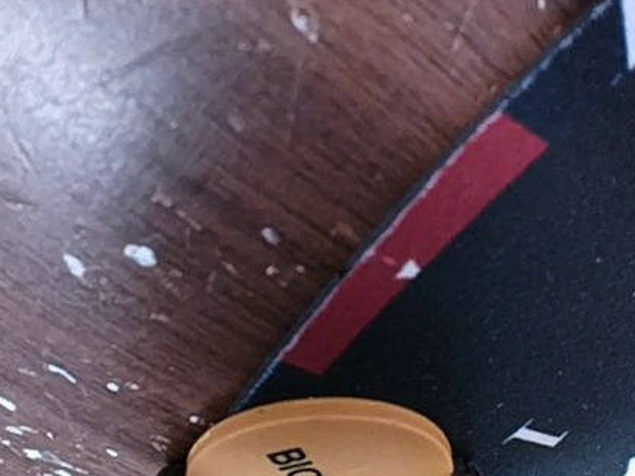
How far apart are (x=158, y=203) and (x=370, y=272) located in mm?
27

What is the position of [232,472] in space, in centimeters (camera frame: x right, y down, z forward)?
(-1.4, 4.0, 8.4)

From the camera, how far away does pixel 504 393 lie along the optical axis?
0.080 metres

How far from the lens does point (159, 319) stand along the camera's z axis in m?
0.070

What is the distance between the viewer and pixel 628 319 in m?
0.073

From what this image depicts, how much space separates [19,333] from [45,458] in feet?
0.125

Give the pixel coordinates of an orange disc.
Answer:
(320, 470)

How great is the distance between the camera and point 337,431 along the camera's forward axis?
0.256 feet

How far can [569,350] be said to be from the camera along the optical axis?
0.076 m

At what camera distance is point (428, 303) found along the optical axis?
2.68 inches

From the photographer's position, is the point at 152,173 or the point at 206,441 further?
the point at 206,441

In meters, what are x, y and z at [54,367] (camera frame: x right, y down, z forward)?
(-0.042, 0.021, 0.076)

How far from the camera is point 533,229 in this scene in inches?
2.46

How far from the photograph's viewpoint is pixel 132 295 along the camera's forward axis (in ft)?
0.222

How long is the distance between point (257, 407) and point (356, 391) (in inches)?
0.61

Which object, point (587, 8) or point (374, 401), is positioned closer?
point (587, 8)

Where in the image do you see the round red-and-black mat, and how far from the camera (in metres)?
(614, 231), 0.063 metres

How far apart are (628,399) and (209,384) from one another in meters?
0.077
